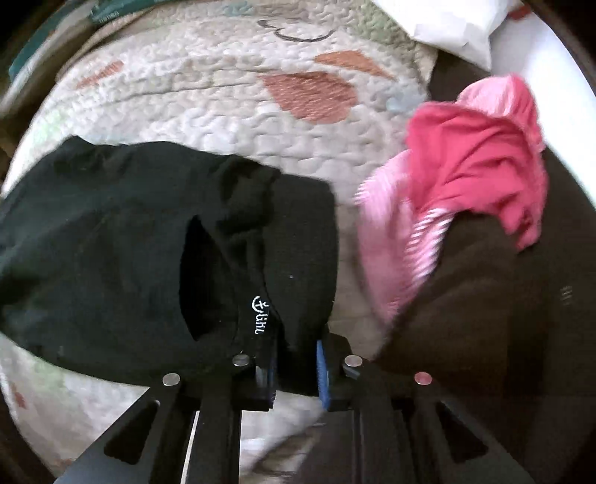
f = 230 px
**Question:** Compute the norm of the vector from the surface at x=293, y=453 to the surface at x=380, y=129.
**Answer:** 29.0 cm

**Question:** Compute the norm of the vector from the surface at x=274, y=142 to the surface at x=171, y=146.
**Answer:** 8.6 cm

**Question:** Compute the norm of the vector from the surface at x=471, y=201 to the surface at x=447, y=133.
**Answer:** 6.5 cm

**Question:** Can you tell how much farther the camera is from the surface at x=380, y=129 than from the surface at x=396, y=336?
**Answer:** 3.6 cm

